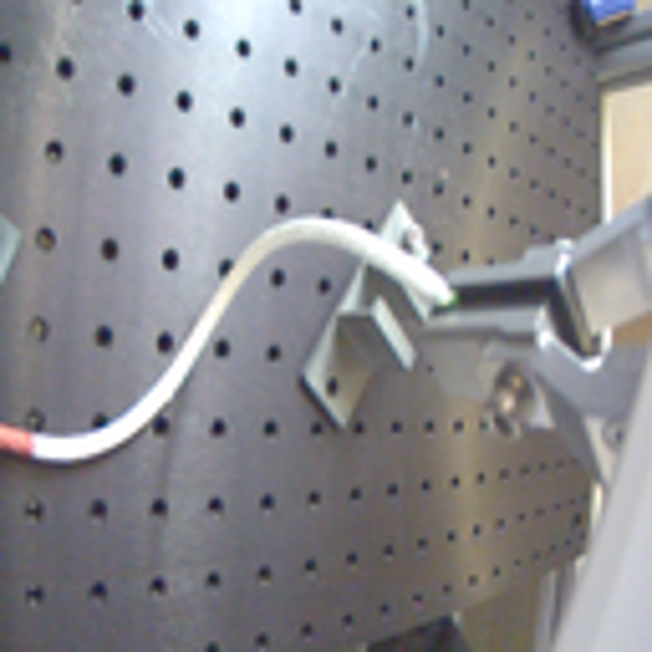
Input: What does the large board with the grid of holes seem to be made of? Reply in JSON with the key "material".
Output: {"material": "metal"}
Input: How far away from the viewer does the fixture near (369, 343) sit? (Unit: inches) Just the number.
Output: 9.7
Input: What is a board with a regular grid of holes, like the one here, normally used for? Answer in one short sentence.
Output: It is used for mounting parts and equipment in chosen positions.
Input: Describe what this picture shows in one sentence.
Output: A curved white cable with a red section at one end runs across a metal board full of holes, near a grey bracket and a robot gripper.
Input: Estimate the distance from the camera to pixel (481, 211). (Unit: inches) Just the number.
Output: 12.4
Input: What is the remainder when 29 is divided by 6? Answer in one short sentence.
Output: The remainder is 5.
